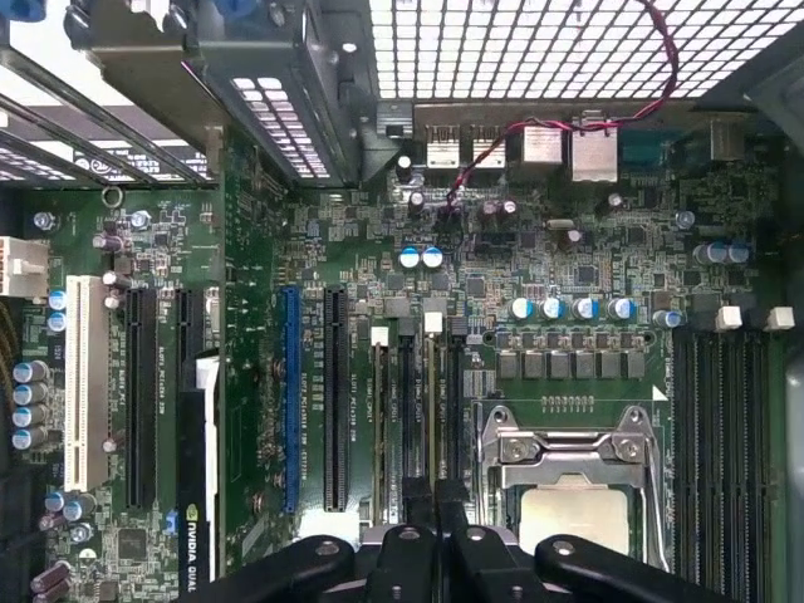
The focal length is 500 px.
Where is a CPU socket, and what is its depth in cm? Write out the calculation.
Pixel: (572, 504)
Edge pixels: (473, 483), (662, 488)
Size in pixels = √((662 − 473)² + (488 − 483)²) = 189 px
Actual size ≈ 7.6 cm
Distance = focal length × actual size ÷ size in pixels = 500 × 7.6 ÷ 189 = 20.1 cm
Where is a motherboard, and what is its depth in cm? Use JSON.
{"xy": [565, 264], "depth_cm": 20.7}
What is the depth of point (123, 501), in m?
0.208
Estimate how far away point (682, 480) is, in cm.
20.1
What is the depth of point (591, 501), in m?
0.198
